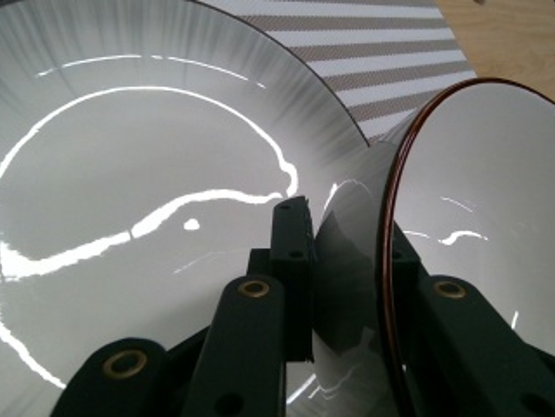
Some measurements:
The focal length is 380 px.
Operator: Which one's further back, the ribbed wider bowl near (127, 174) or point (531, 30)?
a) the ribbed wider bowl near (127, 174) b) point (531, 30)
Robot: b
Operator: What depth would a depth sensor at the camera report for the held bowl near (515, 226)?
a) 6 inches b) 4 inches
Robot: a
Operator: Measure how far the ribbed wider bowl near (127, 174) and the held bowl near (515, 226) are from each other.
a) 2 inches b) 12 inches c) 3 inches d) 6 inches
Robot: d
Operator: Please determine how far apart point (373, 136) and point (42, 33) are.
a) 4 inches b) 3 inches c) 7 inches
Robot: c
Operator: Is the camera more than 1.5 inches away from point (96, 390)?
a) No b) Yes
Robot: b
